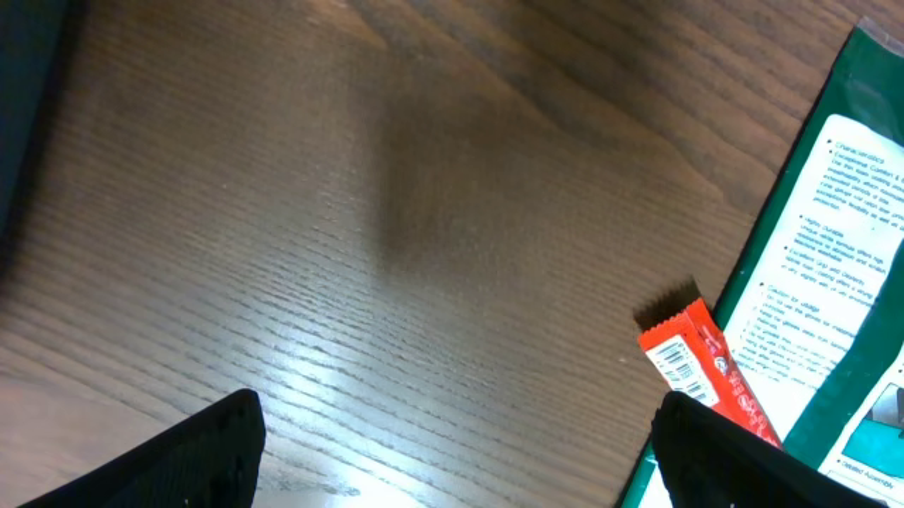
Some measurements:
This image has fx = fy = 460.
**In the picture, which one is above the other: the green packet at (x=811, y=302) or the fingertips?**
the green packet at (x=811, y=302)

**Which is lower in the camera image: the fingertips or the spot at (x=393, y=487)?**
the spot at (x=393, y=487)

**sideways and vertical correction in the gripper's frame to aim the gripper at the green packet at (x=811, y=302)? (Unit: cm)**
right 15.4 cm / down 3.3 cm

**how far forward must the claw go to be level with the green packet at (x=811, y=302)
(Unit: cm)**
9.7 cm

